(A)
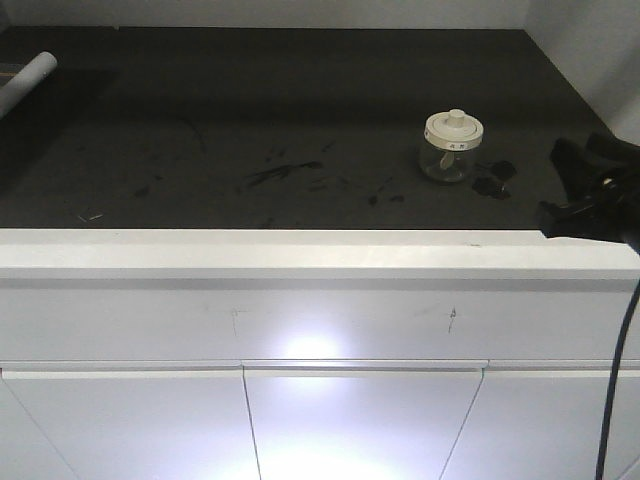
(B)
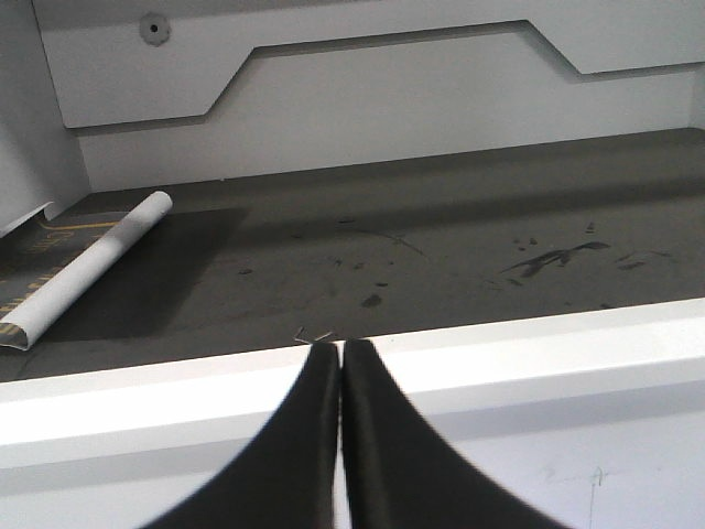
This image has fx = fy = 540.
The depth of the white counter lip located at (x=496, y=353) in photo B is 36.8 centimetres.
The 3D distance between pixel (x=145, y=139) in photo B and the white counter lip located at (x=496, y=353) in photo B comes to 87.4 centimetres.
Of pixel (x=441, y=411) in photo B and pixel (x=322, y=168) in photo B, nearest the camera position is pixel (x=441, y=411) in photo B.
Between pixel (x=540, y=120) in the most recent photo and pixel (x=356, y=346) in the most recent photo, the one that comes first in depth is pixel (x=356, y=346) in the most recent photo.
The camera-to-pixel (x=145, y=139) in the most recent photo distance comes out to 104.8 centimetres.
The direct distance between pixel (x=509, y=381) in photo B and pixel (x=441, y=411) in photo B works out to 4.8 centimetres.
